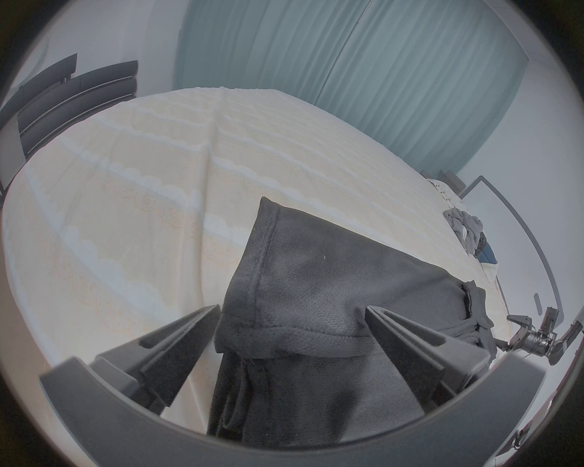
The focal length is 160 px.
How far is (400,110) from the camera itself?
3.181ft

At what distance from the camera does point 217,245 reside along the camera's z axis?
0.102 metres

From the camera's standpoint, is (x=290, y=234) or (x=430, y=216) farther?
(x=430, y=216)

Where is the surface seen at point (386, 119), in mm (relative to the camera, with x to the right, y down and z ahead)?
(833, -1009, 1063)

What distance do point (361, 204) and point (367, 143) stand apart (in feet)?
2.091

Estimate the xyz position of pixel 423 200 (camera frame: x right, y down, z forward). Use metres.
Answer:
(0.481, -0.124, 0.467)

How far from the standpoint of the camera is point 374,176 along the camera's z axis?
343mm

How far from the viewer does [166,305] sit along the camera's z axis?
0.068 metres

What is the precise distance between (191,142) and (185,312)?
0.636 ft

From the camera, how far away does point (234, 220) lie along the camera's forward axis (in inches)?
4.76

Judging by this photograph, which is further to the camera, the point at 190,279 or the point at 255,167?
the point at 255,167

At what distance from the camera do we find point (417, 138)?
1087 millimetres

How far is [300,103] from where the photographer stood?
736mm

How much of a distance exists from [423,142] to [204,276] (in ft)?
6.192

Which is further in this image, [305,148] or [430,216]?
[430,216]

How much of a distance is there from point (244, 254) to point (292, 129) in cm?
33.7

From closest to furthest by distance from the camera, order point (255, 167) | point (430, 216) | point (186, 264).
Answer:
point (186, 264) → point (255, 167) → point (430, 216)

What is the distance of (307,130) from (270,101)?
29.6cm

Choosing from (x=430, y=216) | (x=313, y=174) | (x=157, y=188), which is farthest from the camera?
(x=430, y=216)

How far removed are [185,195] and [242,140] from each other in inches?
5.37

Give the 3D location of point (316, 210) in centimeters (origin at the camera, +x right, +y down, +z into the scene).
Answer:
(2.7, -2.6, 17.1)

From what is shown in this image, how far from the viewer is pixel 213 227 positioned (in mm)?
108

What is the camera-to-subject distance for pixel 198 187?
4.79 inches
